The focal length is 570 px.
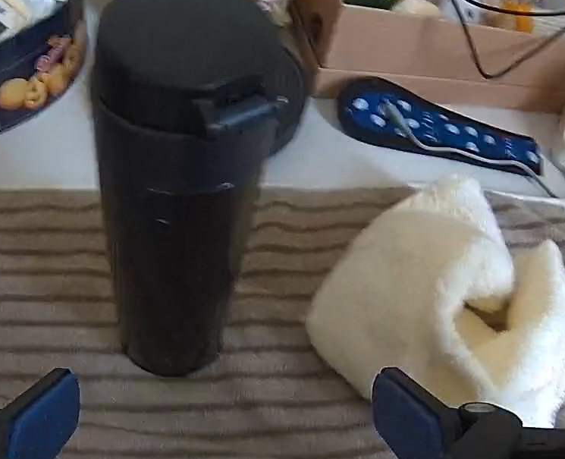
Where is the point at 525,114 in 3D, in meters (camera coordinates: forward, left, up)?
(0.523, -0.244, 0.114)

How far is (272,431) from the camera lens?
30.3cm

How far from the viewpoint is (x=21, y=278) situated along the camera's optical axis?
324mm

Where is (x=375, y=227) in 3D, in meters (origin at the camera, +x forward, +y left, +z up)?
(0.343, -0.057, 0.001)

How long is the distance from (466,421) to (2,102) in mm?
382

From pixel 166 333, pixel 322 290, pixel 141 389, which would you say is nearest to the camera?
pixel 166 333

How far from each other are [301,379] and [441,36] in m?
0.291

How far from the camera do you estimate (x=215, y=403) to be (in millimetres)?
306

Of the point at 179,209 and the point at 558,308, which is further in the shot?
the point at 558,308

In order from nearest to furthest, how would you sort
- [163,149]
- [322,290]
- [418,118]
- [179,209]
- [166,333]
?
1. [163,149]
2. [179,209]
3. [166,333]
4. [322,290]
5. [418,118]

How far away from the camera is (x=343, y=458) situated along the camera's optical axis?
0.301m

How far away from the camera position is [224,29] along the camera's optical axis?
161 mm

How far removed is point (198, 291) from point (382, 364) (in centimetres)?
11.4

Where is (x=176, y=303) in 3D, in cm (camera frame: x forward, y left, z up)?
(24.3, 4.6, -3.2)

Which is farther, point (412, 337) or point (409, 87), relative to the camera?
point (409, 87)

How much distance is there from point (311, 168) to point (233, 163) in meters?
0.253

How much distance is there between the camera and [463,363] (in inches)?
10.62

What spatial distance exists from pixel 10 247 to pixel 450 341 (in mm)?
269

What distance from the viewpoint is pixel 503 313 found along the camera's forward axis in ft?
1.101

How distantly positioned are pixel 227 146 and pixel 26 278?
0.219m

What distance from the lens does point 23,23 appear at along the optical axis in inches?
13.34

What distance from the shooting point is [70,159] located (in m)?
0.388

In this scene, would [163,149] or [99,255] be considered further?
[99,255]
